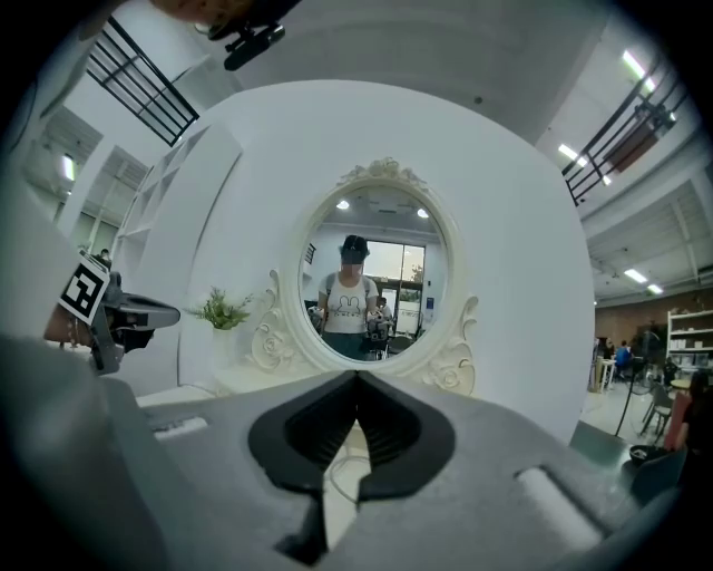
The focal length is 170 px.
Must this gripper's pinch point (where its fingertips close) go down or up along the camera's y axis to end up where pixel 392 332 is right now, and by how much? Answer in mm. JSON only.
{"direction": "down", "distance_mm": 85}

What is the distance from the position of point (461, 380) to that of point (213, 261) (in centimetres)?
99.2

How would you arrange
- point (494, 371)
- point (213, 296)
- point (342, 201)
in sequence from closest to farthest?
point (494, 371) → point (213, 296) → point (342, 201)

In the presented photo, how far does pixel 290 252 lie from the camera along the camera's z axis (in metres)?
0.50

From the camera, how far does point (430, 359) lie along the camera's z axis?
39.7cm

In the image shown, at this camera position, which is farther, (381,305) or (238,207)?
(238,207)

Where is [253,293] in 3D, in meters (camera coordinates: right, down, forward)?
(-0.355, 0.027, 0.518)

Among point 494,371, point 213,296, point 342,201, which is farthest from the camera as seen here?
point 342,201

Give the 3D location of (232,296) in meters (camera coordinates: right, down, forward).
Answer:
(-0.407, 0.033, 0.471)

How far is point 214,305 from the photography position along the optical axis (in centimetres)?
42.0

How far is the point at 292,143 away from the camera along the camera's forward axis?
2.197ft

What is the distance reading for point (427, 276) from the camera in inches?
19.41

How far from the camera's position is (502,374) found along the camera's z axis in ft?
1.20

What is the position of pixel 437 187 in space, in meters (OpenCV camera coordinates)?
(0.275, -0.340, 0.504)

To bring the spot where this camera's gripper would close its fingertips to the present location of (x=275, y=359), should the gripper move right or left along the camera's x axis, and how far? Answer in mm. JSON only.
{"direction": "left", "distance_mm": 238}

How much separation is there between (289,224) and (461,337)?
2.149 feet

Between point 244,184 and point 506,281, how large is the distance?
3.761ft

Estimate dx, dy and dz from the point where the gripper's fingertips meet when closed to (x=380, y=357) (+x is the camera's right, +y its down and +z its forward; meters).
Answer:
(0.072, 0.153, 0.355)

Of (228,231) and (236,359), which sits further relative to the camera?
(228,231)

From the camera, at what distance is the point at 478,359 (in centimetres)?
38.4

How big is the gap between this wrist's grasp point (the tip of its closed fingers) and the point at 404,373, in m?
0.36

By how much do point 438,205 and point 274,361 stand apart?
0.70 metres

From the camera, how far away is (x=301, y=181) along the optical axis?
1.957 ft

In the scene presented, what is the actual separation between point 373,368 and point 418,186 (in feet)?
1.86

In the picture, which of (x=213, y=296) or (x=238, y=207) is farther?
(x=238, y=207)

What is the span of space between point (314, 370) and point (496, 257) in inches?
25.39

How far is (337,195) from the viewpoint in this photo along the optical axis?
534 millimetres
